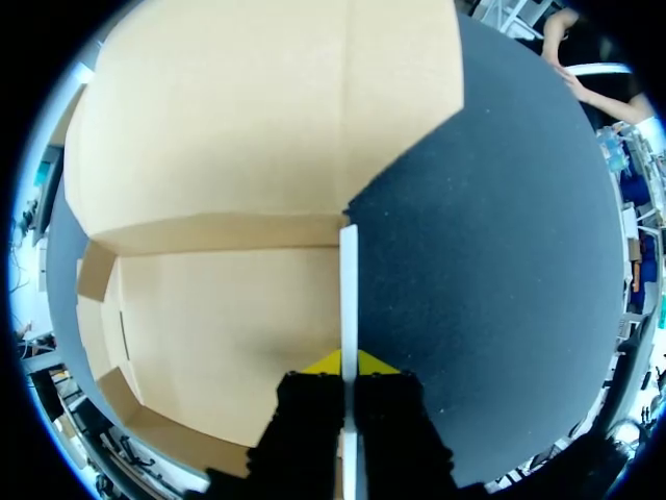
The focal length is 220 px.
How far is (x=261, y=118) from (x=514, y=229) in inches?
7.16

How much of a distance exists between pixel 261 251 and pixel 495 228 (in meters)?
0.14

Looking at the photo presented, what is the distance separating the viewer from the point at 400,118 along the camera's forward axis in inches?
4.35

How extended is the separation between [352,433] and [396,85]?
0.681 ft

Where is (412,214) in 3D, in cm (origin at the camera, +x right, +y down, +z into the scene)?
(3.4, -2.9, 11.1)

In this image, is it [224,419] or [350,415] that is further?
[224,419]

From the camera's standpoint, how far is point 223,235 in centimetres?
10.1

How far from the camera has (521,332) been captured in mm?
111

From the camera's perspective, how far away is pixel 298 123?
0.11 m

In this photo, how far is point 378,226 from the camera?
0.363 feet

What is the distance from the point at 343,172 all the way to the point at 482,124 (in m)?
0.12

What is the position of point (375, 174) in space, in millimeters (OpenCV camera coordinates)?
(15, -51, 111)

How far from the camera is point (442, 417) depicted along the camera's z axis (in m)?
0.11

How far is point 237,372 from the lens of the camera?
10.7cm

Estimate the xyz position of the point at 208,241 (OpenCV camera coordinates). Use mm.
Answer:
(-78, -15, 103)

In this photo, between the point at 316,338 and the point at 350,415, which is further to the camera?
the point at 316,338

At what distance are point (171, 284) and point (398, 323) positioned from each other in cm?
14.1

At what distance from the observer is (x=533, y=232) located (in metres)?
0.11

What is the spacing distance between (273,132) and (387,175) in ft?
0.24

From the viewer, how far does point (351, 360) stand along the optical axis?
7.2cm
